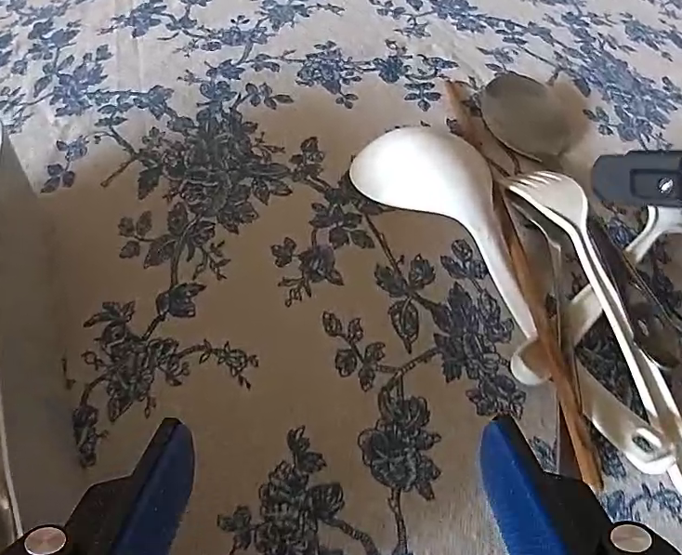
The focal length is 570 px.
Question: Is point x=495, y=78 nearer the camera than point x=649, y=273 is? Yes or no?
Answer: no

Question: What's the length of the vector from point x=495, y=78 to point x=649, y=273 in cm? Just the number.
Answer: 12.0

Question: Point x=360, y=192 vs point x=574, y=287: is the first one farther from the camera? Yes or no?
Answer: yes

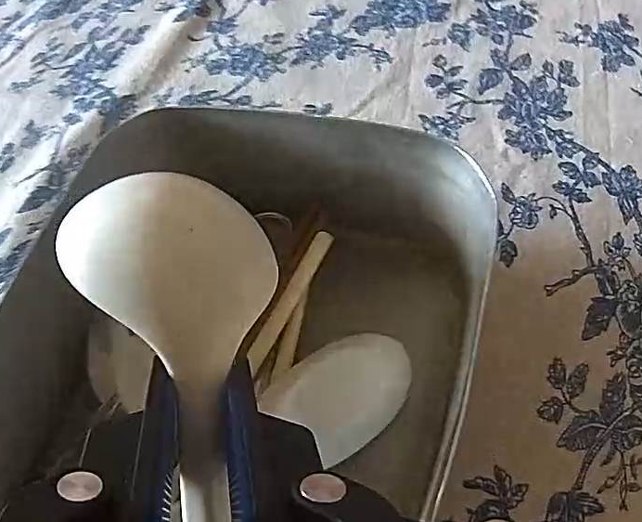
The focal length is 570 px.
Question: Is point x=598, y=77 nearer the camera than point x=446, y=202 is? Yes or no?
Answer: no

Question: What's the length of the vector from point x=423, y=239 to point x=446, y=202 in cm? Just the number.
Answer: 2.3

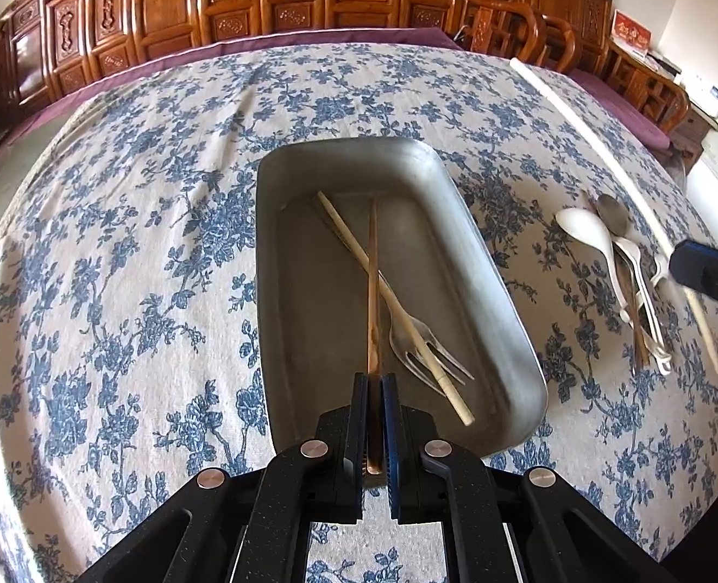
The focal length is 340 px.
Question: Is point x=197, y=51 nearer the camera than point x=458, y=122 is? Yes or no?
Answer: no

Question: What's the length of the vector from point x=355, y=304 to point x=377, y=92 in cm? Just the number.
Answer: 30.9

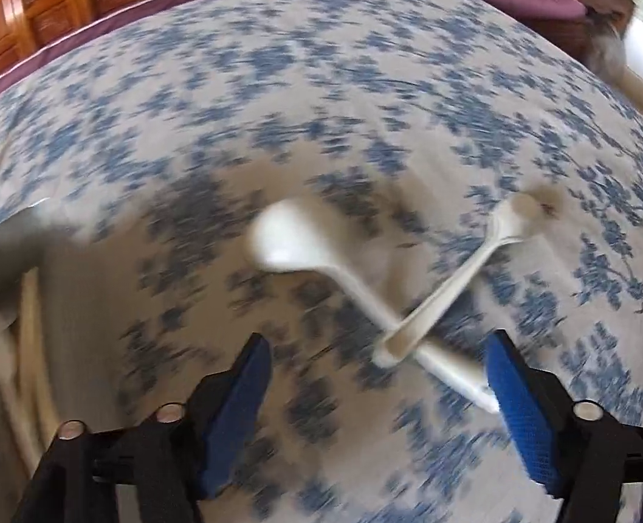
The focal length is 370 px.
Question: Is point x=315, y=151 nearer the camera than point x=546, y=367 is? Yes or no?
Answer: no

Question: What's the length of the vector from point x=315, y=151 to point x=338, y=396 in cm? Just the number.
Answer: 16.7

